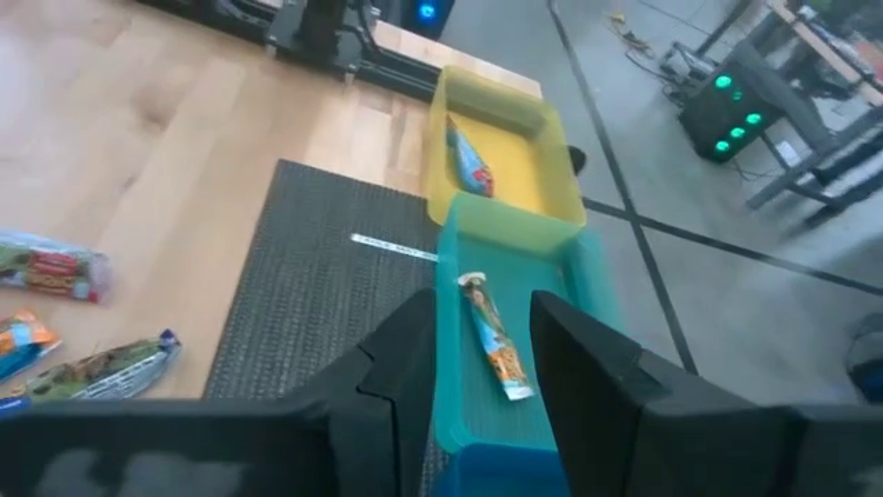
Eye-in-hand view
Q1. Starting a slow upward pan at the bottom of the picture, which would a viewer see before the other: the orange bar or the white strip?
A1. the orange bar

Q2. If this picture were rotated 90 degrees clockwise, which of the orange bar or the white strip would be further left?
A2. the orange bar

